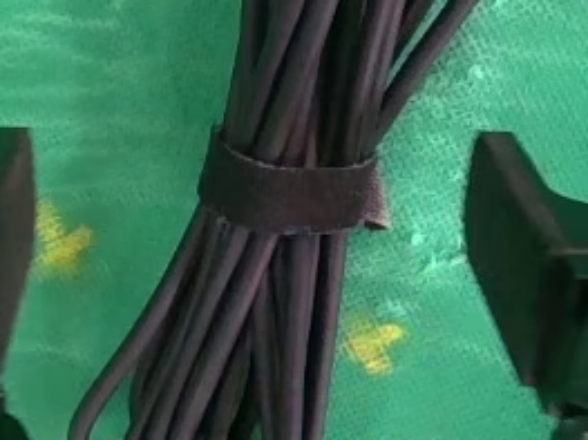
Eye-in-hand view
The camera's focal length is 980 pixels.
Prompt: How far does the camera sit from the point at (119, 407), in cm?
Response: Estimated at 19.6 cm.

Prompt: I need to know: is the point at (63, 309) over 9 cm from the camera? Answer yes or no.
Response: Yes.

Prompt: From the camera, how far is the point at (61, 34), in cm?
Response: Its depth is about 17.5 cm.

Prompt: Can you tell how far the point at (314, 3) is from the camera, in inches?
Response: Depth: 5.9 in.

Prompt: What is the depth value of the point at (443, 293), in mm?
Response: Roughly 191 mm from the viewpoint.

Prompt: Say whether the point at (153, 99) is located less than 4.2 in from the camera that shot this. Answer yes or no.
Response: No.

